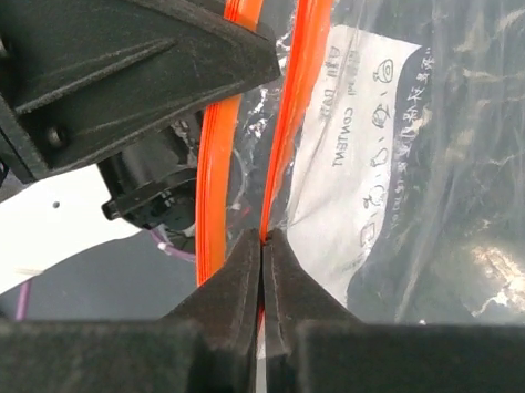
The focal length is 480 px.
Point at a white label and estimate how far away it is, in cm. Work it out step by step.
Pixel: (341, 177)
Edge pixels: (295, 154), (390, 174)
Apparent size = √((390 - 295)² + (174 - 154)²) = 97 px
Real size ≈ 8.2 cm
Depth = focal length · real size / apparent size = 480 · 8.2 / 97 = 40.6 cm
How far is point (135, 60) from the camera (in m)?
0.14
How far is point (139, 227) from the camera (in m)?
0.35
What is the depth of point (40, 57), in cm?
13.6
